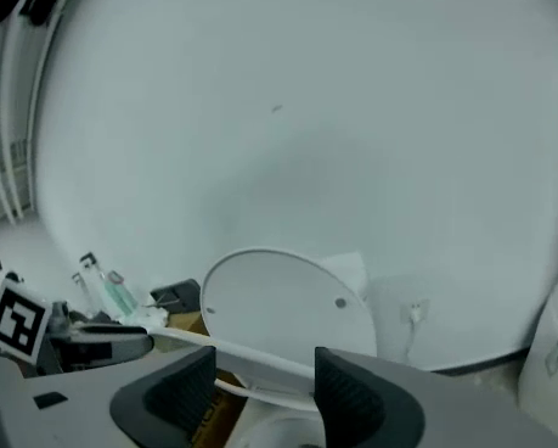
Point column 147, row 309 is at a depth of 0.546 meters.
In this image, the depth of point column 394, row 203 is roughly 0.396 meters.
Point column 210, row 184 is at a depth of 0.529 meters.
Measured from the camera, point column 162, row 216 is 0.645 meters away.
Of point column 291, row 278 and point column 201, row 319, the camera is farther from point column 201, row 319.
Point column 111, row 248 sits 0.936 meters from the camera.
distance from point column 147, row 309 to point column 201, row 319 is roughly 0.267 meters
